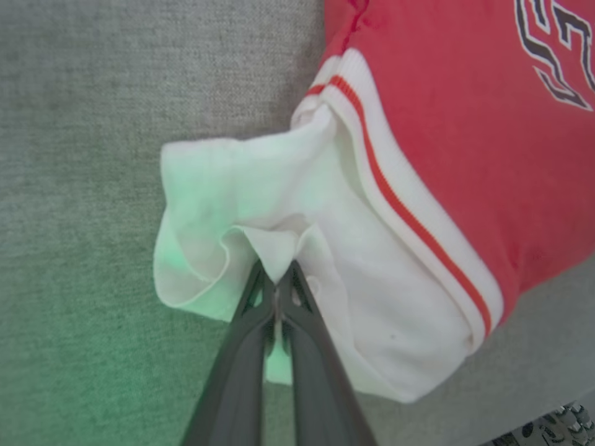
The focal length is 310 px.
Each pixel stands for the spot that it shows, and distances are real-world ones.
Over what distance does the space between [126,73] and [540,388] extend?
23.3 centimetres

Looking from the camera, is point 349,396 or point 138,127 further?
point 138,127

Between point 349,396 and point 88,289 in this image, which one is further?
point 88,289

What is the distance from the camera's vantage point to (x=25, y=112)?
0.071 m

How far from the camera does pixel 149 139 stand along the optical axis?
3.17 inches

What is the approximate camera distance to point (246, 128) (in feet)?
0.287

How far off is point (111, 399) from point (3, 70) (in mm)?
94

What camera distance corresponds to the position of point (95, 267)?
3.12 inches

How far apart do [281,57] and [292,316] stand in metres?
0.074

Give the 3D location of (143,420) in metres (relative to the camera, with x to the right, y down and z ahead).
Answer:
(-0.046, 0.060, 0.089)

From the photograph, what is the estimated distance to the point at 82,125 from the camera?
0.247 ft

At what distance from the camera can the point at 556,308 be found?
16.0 cm

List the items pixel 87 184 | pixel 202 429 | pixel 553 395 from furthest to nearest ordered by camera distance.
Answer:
pixel 553 395, pixel 87 184, pixel 202 429

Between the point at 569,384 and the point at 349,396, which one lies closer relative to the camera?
the point at 349,396

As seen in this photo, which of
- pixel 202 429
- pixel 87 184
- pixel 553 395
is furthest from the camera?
pixel 553 395

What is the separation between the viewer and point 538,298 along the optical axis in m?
0.154

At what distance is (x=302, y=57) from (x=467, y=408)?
16.8cm

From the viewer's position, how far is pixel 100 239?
0.259 feet

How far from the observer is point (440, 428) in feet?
0.471

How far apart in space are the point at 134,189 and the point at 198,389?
0.064 metres

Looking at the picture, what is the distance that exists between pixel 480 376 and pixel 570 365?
0.229 ft

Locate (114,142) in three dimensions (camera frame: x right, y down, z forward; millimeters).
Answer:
(-49, -22, 78)

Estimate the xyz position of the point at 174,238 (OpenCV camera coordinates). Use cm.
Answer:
(-3.4, 0.4, 8.3)
